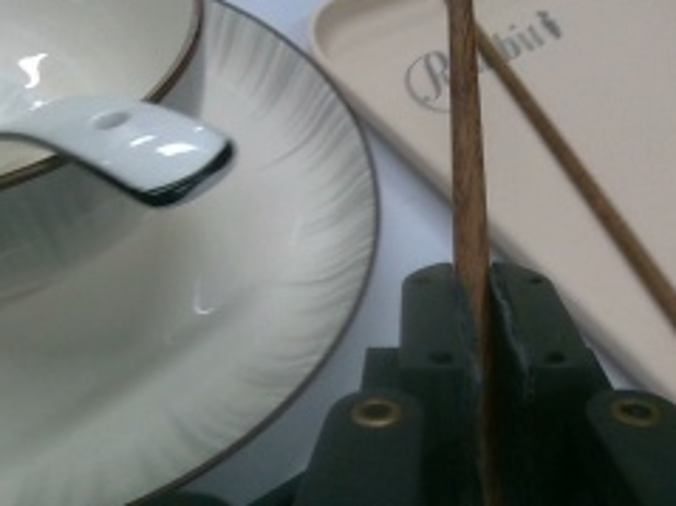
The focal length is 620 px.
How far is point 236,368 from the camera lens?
16.2cm

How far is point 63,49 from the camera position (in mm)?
172

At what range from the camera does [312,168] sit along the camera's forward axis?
19.5 centimetres

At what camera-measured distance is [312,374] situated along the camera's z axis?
139 millimetres

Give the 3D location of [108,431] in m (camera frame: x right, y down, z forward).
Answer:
(-0.054, 0.043, 0.153)

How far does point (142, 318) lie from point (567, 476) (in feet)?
0.417

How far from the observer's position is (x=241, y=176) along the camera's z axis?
200 mm

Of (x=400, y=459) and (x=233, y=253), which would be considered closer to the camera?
(x=400, y=459)

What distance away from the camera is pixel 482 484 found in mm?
82

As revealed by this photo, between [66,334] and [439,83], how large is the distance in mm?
165

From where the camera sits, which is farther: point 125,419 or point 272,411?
point 125,419

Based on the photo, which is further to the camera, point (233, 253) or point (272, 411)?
point (233, 253)

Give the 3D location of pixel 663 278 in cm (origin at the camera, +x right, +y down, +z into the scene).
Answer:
(11.6, 0.9, 20.5)

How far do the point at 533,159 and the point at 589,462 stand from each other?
18.2 cm

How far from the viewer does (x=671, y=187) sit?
234mm

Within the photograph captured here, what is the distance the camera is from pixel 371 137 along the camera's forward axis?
228mm

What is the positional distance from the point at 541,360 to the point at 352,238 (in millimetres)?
99

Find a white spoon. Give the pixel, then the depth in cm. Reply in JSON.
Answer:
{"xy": [97, 137], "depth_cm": 10.2}
